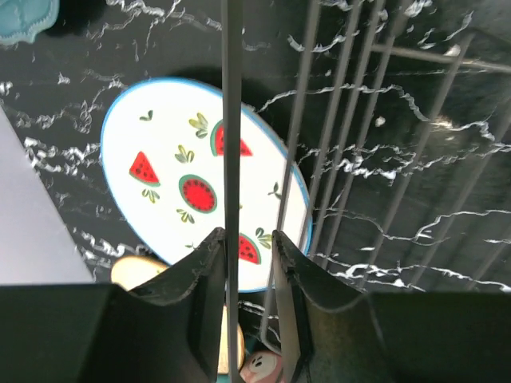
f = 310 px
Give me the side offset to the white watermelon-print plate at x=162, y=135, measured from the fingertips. Left by 8 centimeters
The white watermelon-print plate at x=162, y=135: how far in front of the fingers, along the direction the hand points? About 12 centimeters
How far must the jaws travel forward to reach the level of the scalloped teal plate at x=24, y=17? About 18 centimeters
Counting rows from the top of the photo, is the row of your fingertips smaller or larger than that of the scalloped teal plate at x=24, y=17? Larger
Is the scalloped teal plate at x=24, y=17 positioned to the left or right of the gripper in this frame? Left
